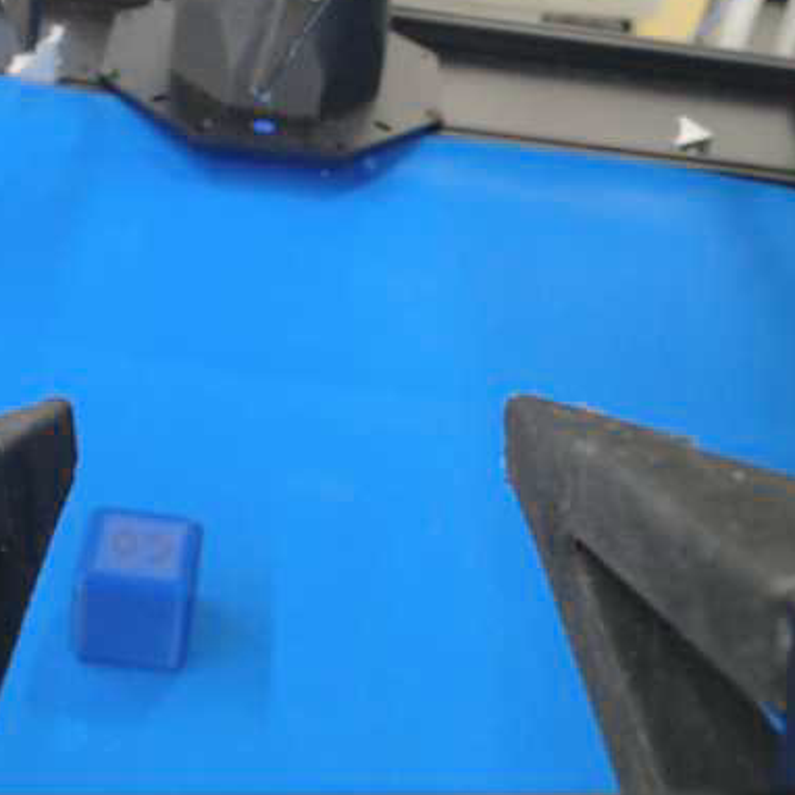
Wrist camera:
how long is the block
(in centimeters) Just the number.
5
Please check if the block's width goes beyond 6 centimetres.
No
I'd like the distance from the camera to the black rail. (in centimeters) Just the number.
92
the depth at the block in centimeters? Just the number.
44
